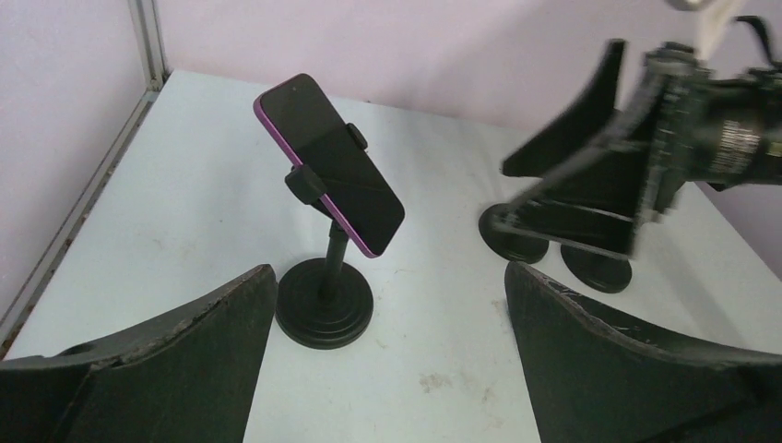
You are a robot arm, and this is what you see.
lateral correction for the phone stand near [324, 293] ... Left.
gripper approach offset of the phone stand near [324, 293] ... 136 millimetres.
